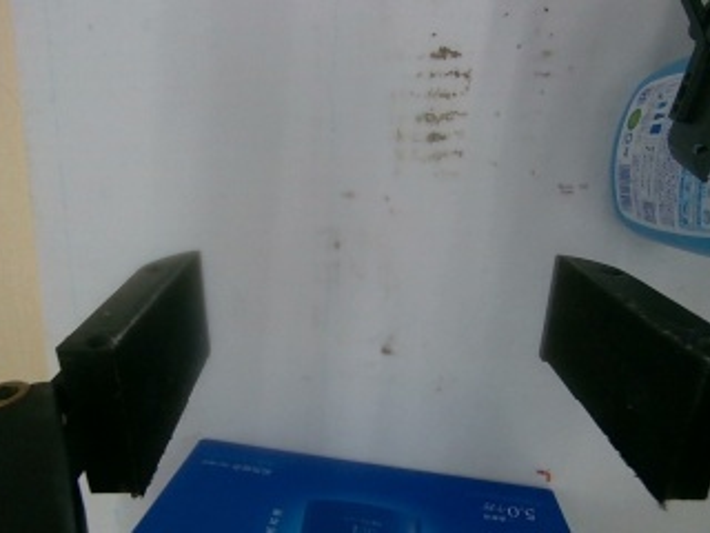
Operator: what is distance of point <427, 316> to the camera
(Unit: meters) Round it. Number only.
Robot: 0.30
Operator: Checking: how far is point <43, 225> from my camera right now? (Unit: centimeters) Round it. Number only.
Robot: 31
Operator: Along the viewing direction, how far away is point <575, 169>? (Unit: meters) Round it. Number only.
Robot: 0.28
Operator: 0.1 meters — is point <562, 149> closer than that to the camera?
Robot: no
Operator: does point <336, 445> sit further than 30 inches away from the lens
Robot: no
